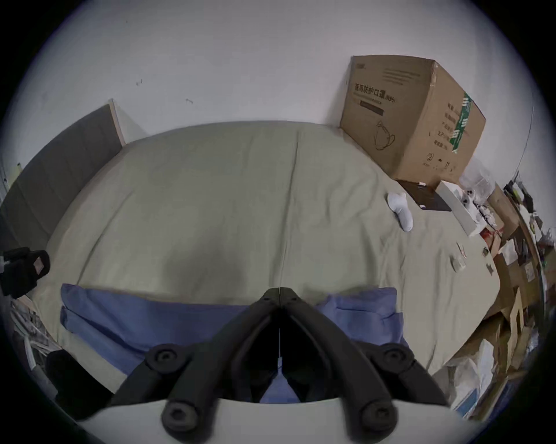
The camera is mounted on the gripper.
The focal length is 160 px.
[request] which of pixel (x=156, y=286) and pixel (x=353, y=254) does the camera see from farther away
[reply] pixel (x=353, y=254)
[request] Please report the distance between the lens and pixel (x=360, y=122). Measure in cm. Just the number.
[reply] 67.5
[request] What's the distance to pixel (x=307, y=290) from the camera position (cm)? Just the number.
[reply] 24.6
[request] Between pixel (x=295, y=135) and pixel (x=344, y=305), what's closest to the camera?
[reply] pixel (x=344, y=305)
[request] Depth of pixel (x=233, y=264) from the viewer (cm)? Just the number.
[reply] 26.8
